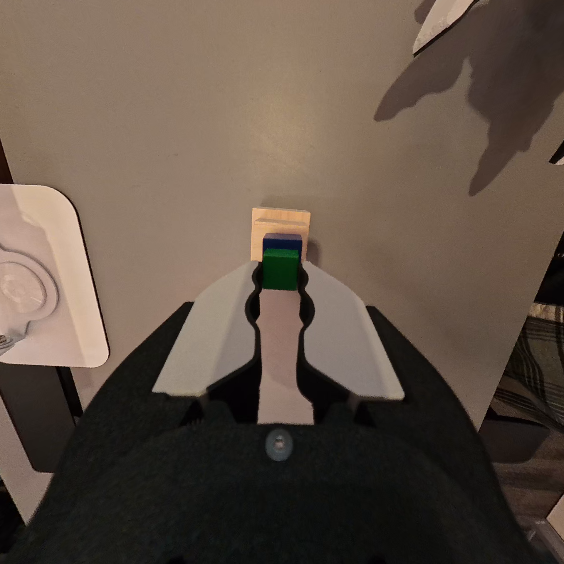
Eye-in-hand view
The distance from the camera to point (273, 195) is 9.7 inches.
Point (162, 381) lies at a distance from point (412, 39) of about 12.1 inches.
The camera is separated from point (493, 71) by 8.1 inches.
